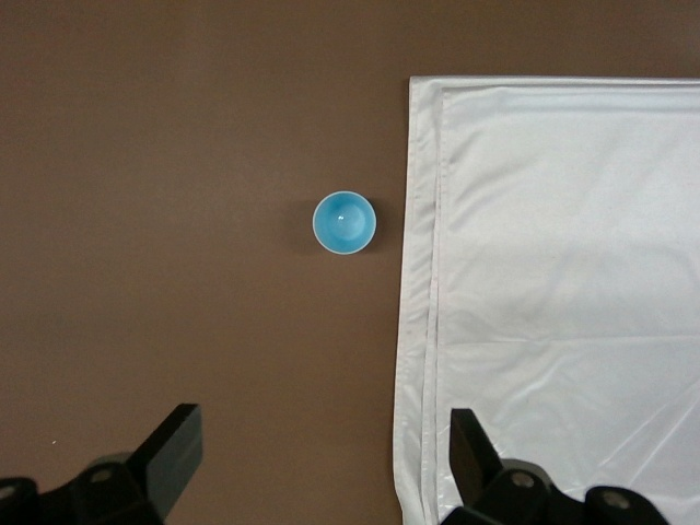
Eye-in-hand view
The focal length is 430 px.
Operator: How far away does the blue cup at (345,222) sit from the point where this was shot?
Robot: 59.6 centimeters
Operator: How far away does the folded white cloth at (558,273) sit from the point where this was shot?
Robot: 59.6 centimeters
Operator: How far away does point (106,237) sit from the point where this was shot?
Robot: 60.6 centimeters
Operator: How far away does point (411,106) sit from the point where this was shot?
Robot: 57.2 centimeters
